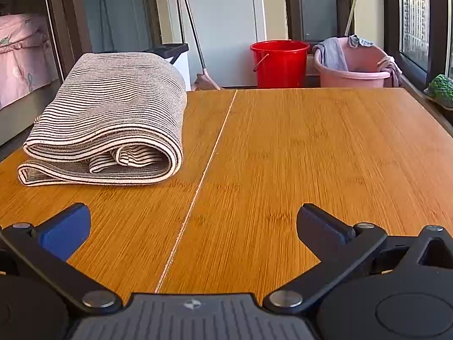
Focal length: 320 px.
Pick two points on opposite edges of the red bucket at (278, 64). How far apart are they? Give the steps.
Physical size: about 28.7 cm
Edges: (255, 65), (306, 63)
Size in pixels = sqrt((306 - 255)^2 + (65 - 63)^2) = 51 px
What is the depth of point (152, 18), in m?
1.976
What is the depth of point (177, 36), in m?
2.018
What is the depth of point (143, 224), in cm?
22.9
